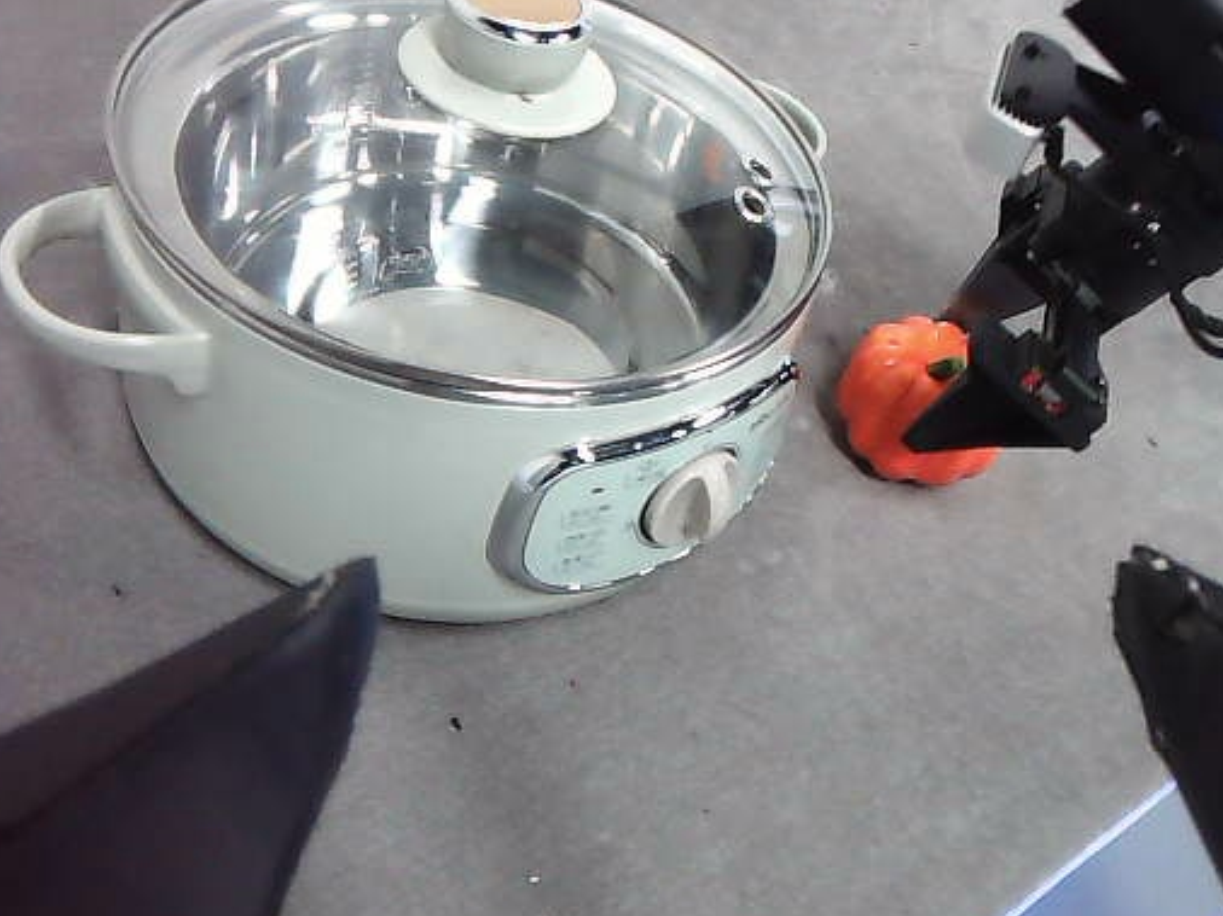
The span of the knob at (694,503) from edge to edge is 3.8 cm.
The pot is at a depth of 49.8 cm.
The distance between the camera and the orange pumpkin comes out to 50.1 cm.
